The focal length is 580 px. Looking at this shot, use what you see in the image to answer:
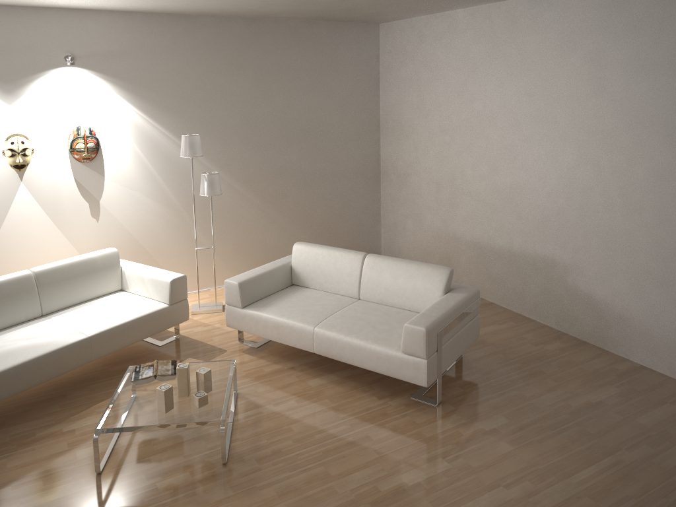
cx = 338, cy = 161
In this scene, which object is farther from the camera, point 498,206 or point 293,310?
point 498,206

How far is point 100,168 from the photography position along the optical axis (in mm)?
5376

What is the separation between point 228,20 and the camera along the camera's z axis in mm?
5853

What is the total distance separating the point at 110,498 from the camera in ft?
9.67

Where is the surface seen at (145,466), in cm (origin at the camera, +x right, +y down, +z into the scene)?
(-106, 169, 320)

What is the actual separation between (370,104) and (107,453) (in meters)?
4.55

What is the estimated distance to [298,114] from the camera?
6.36 metres

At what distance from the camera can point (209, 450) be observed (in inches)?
131

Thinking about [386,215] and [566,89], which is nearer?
[566,89]

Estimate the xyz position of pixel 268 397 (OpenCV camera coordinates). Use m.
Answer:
(-0.47, 1.59, 3.90)

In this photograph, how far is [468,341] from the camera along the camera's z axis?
4.14 metres

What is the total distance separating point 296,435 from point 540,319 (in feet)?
8.45

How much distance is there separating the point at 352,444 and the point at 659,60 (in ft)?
10.5

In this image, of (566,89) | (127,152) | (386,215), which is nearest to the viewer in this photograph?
(566,89)

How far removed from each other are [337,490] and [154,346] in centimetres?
228

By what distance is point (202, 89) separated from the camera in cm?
579

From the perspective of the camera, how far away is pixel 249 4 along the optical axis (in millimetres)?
5089

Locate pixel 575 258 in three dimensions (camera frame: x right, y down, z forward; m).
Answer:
(1.92, 0.79, 4.68)

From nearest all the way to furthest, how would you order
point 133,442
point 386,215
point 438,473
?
point 438,473
point 133,442
point 386,215

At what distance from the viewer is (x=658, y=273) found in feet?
13.4

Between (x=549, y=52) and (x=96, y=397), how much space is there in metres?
4.28

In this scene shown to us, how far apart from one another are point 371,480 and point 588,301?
8.06 feet

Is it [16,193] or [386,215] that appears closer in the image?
[16,193]
